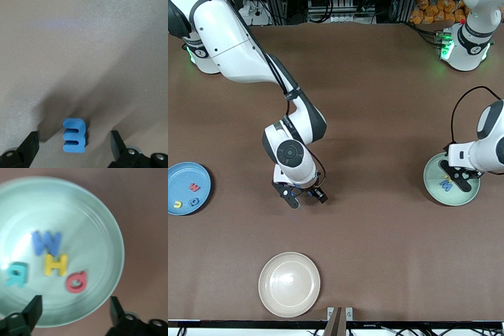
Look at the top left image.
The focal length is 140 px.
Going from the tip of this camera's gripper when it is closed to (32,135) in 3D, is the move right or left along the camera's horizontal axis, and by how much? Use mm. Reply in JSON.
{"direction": "left", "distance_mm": 42}

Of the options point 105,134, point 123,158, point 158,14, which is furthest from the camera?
point 105,134

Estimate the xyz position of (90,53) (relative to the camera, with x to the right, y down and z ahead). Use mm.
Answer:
(6, -30, 136)

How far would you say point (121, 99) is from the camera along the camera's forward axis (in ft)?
0.47

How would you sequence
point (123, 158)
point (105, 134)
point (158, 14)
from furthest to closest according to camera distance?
1. point (105, 134)
2. point (158, 14)
3. point (123, 158)

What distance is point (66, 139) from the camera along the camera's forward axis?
144 mm

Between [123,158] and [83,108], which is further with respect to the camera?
[83,108]

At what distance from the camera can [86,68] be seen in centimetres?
13.9

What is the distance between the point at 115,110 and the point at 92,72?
0.155ft

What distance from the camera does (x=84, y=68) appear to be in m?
0.14

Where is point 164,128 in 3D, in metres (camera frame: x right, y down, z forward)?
(0.087, 0.048, 0.145)

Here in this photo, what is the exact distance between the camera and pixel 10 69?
14.3 centimetres

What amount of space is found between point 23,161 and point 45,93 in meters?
0.07

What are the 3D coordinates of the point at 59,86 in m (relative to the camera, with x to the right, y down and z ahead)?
(-0.026, 0.003, 0.143)

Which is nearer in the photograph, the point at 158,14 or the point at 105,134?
the point at 158,14

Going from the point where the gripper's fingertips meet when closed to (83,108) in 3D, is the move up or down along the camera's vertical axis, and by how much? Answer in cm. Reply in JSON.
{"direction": "up", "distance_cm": 3.4}

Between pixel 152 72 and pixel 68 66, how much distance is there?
0.09m

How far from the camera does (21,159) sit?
11.2cm

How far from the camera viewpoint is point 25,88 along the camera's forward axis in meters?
0.14

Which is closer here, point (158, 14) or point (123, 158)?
point (123, 158)

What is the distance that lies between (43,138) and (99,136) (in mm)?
65

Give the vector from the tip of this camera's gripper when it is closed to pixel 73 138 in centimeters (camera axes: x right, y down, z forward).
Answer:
(-0.1, -0.3, -2.1)

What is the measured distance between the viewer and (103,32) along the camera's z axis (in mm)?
132

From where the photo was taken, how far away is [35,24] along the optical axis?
5.28 inches

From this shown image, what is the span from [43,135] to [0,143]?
0.06 meters

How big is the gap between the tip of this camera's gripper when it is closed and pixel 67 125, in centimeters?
2.8

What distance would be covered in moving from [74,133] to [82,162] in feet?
0.14
